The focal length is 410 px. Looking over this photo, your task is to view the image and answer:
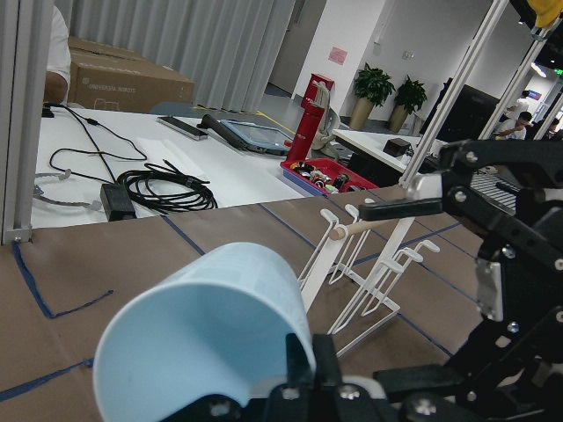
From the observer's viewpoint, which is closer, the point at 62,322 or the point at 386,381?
the point at 386,381

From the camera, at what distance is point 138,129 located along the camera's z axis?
122.1 cm

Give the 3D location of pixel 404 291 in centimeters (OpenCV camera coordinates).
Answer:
(22.9, 15.0, 77.6)

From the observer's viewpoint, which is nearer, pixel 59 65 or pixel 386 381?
pixel 386 381

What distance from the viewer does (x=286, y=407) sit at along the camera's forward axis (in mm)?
107

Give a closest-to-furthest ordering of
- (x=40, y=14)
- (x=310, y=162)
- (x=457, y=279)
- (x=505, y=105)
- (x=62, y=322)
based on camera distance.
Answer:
(x=40, y=14) → (x=62, y=322) → (x=457, y=279) → (x=310, y=162) → (x=505, y=105)

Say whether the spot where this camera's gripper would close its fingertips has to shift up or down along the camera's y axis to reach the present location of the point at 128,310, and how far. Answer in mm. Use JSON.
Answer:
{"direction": "up", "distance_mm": 20}

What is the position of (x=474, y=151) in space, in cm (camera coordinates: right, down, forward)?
(8.9, -2.8, 19.0)

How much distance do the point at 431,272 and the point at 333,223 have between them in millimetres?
432

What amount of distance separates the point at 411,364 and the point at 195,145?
930 mm

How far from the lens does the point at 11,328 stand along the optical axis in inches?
16.39

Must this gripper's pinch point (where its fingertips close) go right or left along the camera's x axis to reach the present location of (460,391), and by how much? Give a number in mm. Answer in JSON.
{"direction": "right", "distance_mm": 74}

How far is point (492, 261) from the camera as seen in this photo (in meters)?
0.196

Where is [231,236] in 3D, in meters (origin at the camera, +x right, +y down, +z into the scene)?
(-0.093, 0.043, 0.728)

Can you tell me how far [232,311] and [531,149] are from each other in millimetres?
167

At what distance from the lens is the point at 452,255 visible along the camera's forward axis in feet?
3.347

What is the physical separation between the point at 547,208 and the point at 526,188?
0.014 meters

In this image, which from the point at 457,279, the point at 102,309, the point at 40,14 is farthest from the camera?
the point at 457,279

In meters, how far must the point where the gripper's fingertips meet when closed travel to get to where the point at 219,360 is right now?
0.058

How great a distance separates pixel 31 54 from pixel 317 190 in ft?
2.906

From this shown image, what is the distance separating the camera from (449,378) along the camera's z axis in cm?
20.4

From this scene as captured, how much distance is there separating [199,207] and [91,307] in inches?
17.91

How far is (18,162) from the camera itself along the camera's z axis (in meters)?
0.463

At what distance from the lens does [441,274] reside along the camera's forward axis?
0.896m

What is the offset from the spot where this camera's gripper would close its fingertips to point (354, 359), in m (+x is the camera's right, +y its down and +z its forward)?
(0.084, 0.144, 0.402)

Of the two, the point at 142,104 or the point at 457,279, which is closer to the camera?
the point at 457,279

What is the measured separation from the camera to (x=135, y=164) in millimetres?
1013
